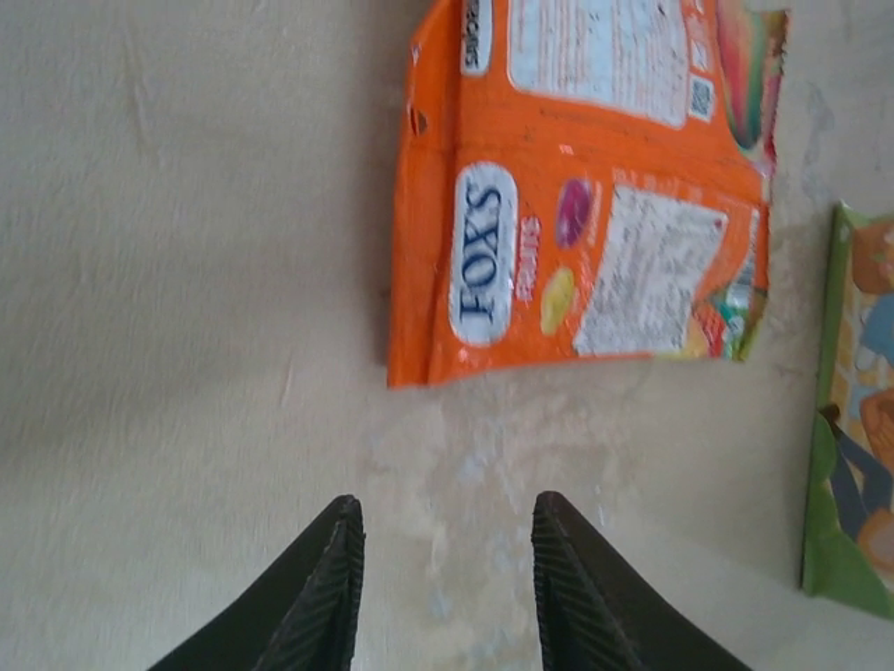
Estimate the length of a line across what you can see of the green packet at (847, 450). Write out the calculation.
Actual size ~ 19.9 cm
Opposite edges: (847, 207), (847, 603)
Size in the image = 603 - 207 = 396 px
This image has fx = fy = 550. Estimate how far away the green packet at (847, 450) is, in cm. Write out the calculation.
Depth = focal length * actual size / size in the image = 550 * 19.9 / 396 = 27.6 cm
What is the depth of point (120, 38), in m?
0.11
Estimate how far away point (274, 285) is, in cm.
12.6
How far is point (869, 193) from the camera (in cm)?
31.4
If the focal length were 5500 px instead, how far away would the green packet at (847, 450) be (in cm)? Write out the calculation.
Depth = focal length * actual size / size in the image = 5500 * 19.9 / 396 = 276.4 cm
